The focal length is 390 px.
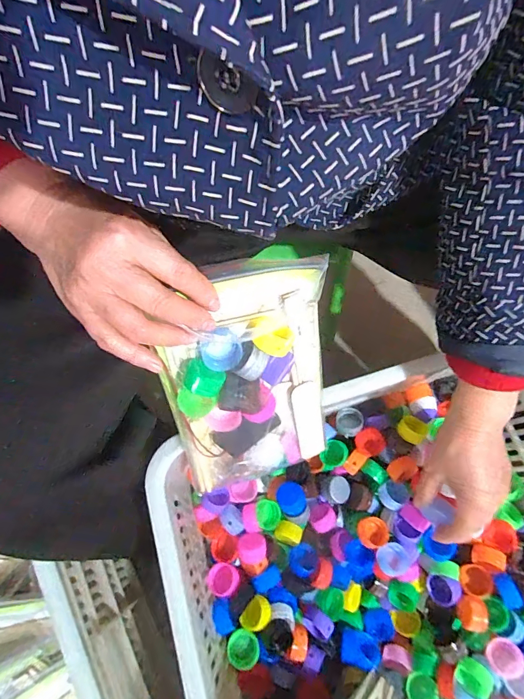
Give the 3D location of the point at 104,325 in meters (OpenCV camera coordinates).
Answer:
(-0.101, -0.015, 0.251)

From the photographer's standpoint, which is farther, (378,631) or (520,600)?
(378,631)

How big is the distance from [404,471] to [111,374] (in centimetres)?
34.0

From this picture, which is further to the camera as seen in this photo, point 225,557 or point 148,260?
point 225,557

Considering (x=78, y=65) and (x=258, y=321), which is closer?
(x=78, y=65)

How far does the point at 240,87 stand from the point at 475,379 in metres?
0.292

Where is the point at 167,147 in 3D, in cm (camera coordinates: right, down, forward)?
(-4.2, -9.0, 17.2)

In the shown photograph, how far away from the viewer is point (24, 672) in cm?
37.9

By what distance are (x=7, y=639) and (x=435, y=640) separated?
45.7cm

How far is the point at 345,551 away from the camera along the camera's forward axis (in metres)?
0.455

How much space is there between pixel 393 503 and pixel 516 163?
1.168ft

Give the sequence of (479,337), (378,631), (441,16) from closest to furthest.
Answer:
(441,16) < (479,337) < (378,631)

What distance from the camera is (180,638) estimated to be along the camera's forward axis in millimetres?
332

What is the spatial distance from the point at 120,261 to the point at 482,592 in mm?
492

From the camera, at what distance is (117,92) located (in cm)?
16.0

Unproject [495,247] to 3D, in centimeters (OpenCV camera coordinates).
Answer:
(17.1, -7.4, 28.5)

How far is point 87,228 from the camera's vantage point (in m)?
0.237

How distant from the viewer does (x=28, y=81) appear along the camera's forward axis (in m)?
0.157

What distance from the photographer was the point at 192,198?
18.7cm

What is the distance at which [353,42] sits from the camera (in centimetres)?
14.0

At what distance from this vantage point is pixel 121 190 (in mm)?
184

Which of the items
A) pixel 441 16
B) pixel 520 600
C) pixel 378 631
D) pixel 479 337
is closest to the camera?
pixel 441 16

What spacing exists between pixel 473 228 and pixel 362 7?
200 millimetres
